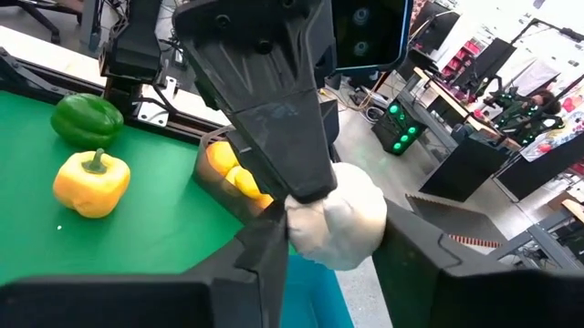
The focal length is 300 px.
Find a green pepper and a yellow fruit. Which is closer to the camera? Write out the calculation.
Green pepper: at (86, 118), depth ≈ 42.2 cm
Yellow fruit: at (246, 188), depth ≈ 47.0 cm
Compare the depths: 42.2 < 47.0
Closer: green pepper
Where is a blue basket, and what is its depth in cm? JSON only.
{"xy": [315, 306], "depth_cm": 44.6}
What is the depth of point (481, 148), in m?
2.80
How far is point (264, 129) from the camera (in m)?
0.10
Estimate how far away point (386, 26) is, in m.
0.17
